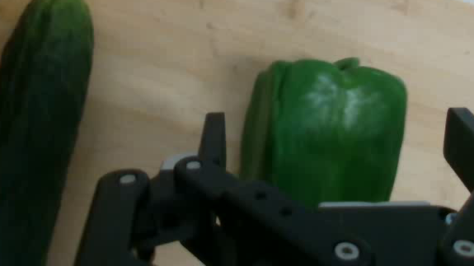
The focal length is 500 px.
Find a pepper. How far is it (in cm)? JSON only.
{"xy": [326, 127], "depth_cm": 19.7}
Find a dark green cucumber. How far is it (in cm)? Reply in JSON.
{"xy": [34, 119], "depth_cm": 20.9}
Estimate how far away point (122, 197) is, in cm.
12.0
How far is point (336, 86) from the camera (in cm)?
20.0
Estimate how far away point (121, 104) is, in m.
0.24
